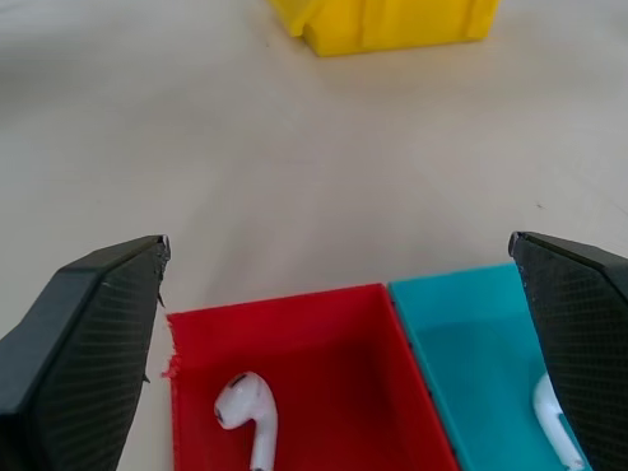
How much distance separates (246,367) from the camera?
0.655 ft

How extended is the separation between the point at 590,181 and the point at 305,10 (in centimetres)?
22.1

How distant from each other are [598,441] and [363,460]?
0.12 meters

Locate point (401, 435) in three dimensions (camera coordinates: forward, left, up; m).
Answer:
(0.181, -0.031, -0.072)

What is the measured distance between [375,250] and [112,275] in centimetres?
18.3

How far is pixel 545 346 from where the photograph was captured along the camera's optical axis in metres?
0.09

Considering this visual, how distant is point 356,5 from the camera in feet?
1.16

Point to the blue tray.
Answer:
(479, 335)

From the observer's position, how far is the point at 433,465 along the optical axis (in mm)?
157

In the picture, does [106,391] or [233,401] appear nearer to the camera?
[106,391]

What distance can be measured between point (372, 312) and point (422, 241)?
0.07m

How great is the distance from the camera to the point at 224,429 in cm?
18.3

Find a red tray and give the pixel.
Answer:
[325,362]

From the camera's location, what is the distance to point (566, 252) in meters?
0.08

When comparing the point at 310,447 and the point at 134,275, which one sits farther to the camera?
the point at 310,447

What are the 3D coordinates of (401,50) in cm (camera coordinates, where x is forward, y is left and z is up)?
(40.8, -7.2, 15.3)

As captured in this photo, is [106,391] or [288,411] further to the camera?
[288,411]

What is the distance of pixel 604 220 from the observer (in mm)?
279

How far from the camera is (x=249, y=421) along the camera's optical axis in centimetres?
18.5
